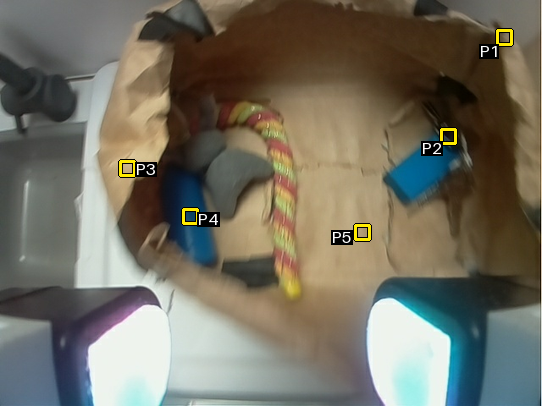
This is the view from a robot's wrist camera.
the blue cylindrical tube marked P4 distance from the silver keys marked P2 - 214 mm.
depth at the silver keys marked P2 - 217 mm.
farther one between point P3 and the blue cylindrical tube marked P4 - The blue cylindrical tube marked P4.
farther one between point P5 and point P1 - Point P5.
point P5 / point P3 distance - 184 mm.
